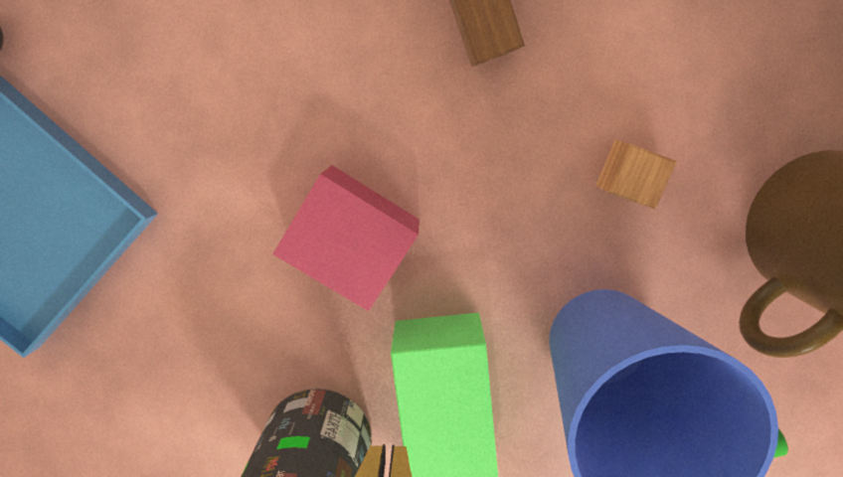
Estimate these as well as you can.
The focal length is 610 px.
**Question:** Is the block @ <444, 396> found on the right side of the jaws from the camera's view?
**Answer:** Yes

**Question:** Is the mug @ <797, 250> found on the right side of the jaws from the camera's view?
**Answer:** Yes

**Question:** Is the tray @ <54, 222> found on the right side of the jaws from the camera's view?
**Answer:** No

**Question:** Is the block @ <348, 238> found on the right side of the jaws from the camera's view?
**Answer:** No

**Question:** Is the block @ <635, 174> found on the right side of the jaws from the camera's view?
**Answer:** Yes

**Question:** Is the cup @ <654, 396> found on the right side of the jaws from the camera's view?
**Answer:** Yes

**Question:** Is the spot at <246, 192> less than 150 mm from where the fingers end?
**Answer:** No

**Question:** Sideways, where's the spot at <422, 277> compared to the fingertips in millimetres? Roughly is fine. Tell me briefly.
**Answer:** For the spot at <422, 277>: 3 mm right.

